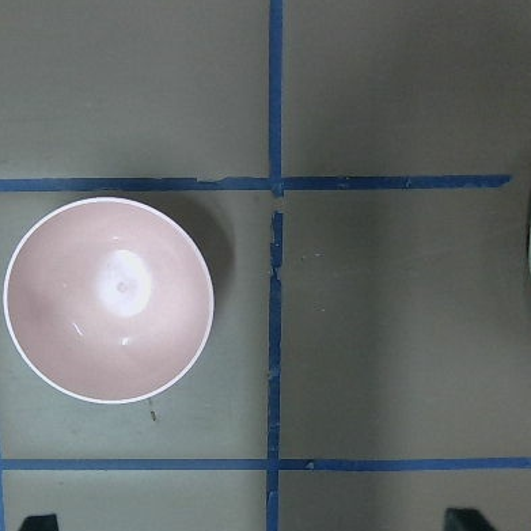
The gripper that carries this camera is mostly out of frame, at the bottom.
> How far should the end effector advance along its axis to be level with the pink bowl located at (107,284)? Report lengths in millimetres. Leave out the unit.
352
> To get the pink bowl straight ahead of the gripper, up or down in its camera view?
up
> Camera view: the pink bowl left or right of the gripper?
left
